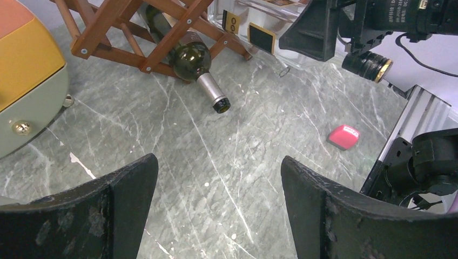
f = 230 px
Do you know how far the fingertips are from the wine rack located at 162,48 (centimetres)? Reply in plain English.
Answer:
The wine rack located at 162,48 is 28.4 cm away.
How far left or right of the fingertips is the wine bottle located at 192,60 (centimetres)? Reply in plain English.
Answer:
5.7 cm left or so.
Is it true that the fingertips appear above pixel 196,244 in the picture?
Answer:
Yes.
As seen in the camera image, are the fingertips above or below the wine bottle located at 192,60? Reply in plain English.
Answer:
In the camera image, the fingertips are below the wine bottle located at 192,60.
